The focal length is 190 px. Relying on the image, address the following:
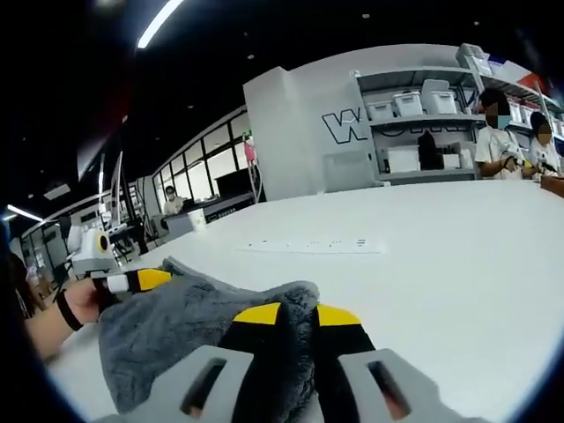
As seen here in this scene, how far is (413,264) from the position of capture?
19.2cm

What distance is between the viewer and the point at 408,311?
0.13m

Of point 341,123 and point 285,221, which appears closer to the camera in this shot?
point 285,221

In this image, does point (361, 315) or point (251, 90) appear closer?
point (361, 315)

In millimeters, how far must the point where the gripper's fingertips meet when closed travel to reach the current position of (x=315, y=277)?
105

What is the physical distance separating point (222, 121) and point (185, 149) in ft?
5.58

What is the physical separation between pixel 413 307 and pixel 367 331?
51mm

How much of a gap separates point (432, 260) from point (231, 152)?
13.515 feet

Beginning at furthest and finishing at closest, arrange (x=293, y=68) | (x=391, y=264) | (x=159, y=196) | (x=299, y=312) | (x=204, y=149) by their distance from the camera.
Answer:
(x=159, y=196), (x=204, y=149), (x=293, y=68), (x=391, y=264), (x=299, y=312)

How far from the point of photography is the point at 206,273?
300 millimetres

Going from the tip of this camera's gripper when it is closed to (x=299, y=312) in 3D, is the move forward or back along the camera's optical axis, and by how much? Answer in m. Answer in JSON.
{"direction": "back", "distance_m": 0.027}

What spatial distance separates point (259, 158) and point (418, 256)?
272.5cm

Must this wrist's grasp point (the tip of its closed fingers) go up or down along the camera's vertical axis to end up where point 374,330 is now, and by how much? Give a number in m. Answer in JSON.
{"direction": "down", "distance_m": 0.036}

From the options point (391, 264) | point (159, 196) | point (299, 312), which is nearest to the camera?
point (299, 312)

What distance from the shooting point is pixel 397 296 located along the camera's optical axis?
15.3 cm

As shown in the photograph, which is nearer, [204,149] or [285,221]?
[285,221]

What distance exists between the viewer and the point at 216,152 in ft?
12.75

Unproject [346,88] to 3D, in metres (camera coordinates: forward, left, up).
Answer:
(1.993, -0.736, 1.800)

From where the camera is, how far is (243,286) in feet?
0.78

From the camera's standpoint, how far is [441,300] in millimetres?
122

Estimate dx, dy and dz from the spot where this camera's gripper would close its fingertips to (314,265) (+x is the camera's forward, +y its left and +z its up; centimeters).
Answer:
(13.2, -1.9, -0.9)

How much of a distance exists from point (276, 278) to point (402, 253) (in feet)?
0.59

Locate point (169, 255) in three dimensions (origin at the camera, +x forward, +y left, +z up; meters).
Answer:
(0.455, 0.363, -0.102)

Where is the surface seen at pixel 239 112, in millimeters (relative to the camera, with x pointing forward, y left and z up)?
(3290, 1113, 2253)

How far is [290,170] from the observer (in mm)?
2543

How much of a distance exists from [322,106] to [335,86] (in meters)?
0.36

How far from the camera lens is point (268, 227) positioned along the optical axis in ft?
1.67
